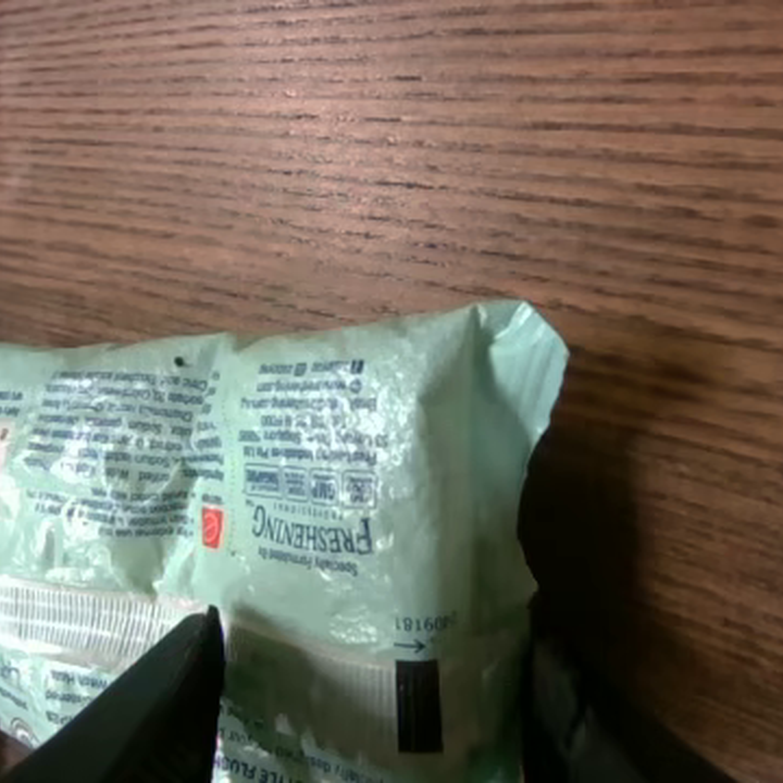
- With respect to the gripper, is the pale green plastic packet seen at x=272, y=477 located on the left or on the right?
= left
